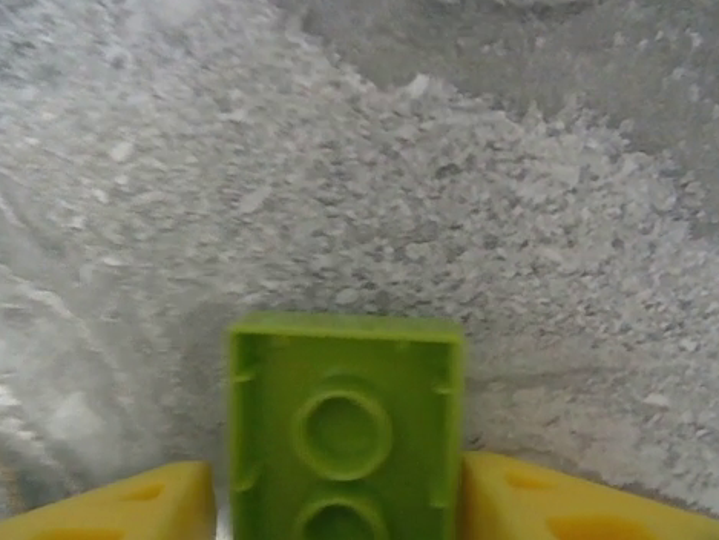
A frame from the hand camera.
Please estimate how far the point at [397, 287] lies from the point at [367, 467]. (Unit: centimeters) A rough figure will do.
3 cm
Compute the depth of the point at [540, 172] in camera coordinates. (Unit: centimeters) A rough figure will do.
9 cm
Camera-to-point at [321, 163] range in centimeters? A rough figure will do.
9 cm
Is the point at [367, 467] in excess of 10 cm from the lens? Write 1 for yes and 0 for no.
0
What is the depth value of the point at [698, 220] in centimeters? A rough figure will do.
9 cm
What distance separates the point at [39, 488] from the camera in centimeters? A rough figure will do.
10 cm
